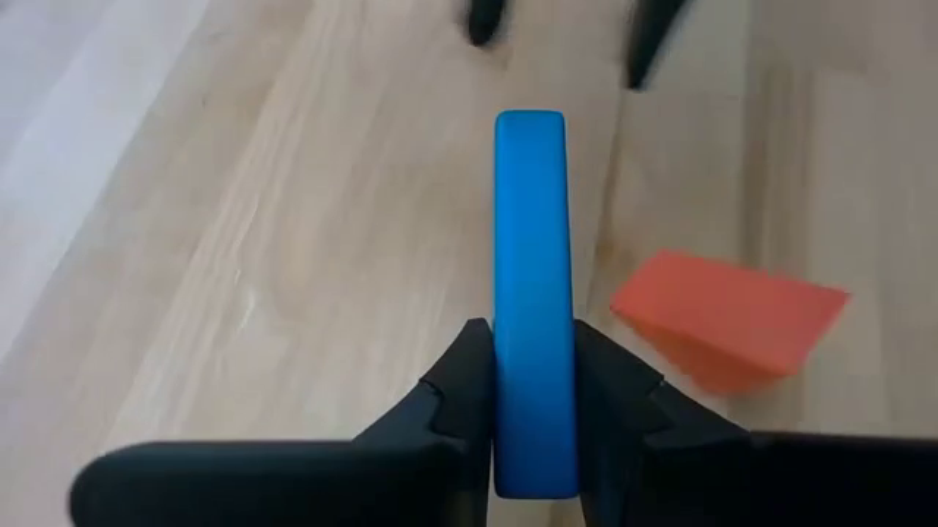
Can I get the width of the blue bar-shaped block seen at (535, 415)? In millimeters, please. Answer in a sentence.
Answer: Edge to edge, the blue bar-shaped block seen at (535, 415) spans 14 mm.
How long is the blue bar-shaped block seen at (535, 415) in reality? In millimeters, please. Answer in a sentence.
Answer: The estimated length of the blue bar-shaped block seen at (535, 415) is 73 mm.
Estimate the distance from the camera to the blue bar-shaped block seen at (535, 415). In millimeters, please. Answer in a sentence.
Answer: The z-distance from the camera to the blue bar-shaped block seen at (535, 415) is 82 mm.
